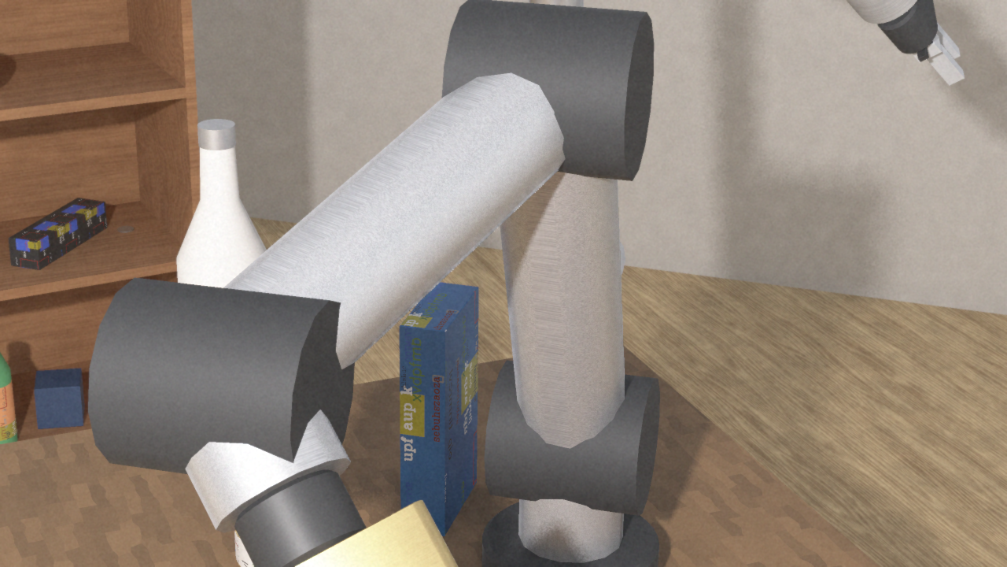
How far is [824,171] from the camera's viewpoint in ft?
11.770

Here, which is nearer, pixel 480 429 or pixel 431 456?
pixel 431 456

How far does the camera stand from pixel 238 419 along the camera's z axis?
902 millimetres

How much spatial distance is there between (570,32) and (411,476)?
475 mm

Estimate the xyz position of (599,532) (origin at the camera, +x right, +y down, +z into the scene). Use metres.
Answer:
(0.072, 0.186, 1.311)

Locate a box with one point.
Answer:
(440,401)

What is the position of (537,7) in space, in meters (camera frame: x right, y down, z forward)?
(0.021, -0.170, 1.082)

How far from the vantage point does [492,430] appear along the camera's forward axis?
1.279 metres

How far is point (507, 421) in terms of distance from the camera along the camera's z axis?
1278 millimetres

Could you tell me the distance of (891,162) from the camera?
353.9 cm

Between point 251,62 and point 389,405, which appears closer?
point 389,405

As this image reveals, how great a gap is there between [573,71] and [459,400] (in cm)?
43.2

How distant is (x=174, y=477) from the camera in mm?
1496

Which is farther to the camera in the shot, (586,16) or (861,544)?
(861,544)

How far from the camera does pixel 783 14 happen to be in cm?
349.5

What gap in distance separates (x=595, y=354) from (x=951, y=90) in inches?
95.42

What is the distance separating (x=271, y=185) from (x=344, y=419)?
10.008 feet

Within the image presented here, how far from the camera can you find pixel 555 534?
130.8cm
